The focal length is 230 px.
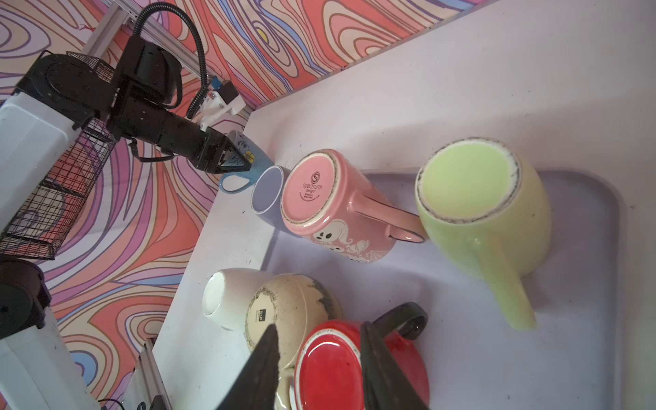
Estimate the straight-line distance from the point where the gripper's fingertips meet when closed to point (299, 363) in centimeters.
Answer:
12.5

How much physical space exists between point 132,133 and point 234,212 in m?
0.275

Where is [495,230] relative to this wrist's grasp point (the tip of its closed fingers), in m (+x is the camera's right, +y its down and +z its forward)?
(0.103, -0.036, 0.035)

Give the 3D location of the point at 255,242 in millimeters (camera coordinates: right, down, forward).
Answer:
(-121, 72, 467)

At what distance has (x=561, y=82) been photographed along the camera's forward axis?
0.717ft

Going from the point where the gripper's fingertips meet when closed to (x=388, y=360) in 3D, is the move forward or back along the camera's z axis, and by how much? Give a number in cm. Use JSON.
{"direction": "back", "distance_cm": 2.4}

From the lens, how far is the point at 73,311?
0.549m

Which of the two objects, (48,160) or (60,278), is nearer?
(48,160)

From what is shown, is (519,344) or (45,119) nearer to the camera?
(519,344)

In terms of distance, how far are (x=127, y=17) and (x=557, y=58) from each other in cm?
83.7

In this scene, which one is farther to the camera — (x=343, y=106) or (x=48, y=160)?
(x=343, y=106)

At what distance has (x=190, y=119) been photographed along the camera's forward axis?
0.408m

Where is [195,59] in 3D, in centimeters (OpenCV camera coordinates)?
(-34.8, -39.9, 67.3)

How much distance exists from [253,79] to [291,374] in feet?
2.276

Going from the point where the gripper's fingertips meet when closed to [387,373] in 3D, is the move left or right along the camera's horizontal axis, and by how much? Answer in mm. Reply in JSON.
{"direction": "right", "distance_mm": 22}

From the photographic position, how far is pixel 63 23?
0.508 meters

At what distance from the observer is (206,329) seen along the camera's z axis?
0.466m

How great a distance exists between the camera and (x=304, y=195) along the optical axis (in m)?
0.228

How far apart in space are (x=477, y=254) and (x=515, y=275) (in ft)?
0.077

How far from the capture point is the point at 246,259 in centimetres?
46.3

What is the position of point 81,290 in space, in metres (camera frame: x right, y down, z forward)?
(-0.567, 0.196, 0.556)

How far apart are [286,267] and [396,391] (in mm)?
323

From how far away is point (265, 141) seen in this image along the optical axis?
610mm

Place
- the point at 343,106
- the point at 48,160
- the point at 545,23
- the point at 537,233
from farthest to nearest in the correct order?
the point at 343,106, the point at 48,160, the point at 545,23, the point at 537,233

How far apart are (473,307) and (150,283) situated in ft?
2.509

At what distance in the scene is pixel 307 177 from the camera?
0.769 ft

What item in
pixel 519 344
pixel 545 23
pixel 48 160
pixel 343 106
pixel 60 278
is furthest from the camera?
pixel 60 278
